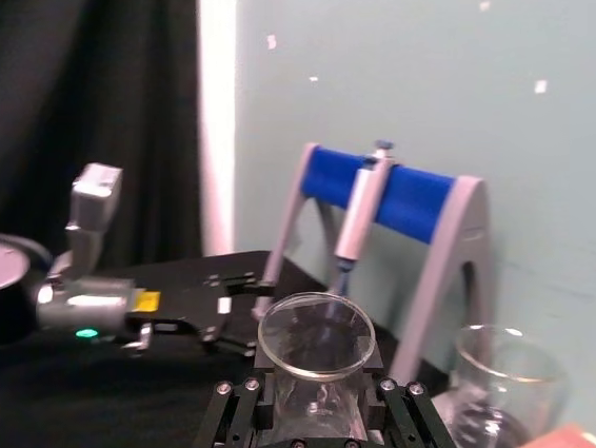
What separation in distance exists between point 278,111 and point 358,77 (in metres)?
0.28

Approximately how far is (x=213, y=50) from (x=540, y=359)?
940mm

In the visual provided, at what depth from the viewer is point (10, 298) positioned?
14.01 inches

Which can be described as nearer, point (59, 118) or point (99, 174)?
point (99, 174)

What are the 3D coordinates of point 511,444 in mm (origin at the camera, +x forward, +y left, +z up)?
(376, -195, -201)

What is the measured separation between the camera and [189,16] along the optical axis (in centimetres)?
96.8

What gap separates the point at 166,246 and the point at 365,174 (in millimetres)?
767

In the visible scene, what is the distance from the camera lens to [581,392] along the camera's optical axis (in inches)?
15.62

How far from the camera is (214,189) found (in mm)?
1114

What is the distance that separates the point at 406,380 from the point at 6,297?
37.0 cm

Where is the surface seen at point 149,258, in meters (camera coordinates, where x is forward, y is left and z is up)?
(1.078, 0.388, -0.090)

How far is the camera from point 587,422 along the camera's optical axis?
1.296 ft

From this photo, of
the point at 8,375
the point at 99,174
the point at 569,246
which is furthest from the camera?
the point at 8,375

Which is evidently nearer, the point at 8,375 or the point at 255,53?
the point at 8,375

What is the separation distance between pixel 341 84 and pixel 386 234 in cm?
25.9

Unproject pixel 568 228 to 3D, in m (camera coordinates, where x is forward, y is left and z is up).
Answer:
(0.395, -0.259, -0.004)

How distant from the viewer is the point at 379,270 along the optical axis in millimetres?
649

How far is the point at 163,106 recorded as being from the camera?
99.5 centimetres

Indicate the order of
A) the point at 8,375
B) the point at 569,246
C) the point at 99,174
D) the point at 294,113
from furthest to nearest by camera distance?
1. the point at 294,113
2. the point at 8,375
3. the point at 569,246
4. the point at 99,174

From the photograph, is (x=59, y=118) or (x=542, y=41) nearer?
(x=542, y=41)

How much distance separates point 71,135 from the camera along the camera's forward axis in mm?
928

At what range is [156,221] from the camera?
1.06 m

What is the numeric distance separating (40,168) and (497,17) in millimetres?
927
